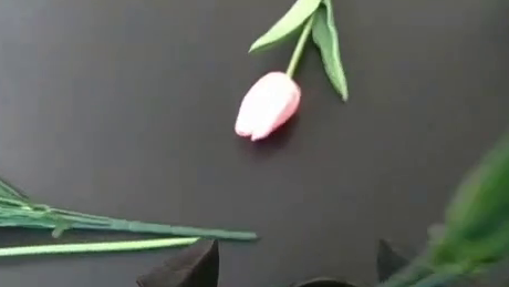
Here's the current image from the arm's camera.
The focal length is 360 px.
Is the closest approach of the TCP's axis to the thin green stem located at (298,51) within 4.7 centimeters? Yes or no? No.
Robot, how far forward along the gripper's axis is the thin green stem located at (298,51) from your fingertips? 19.3 centimeters.
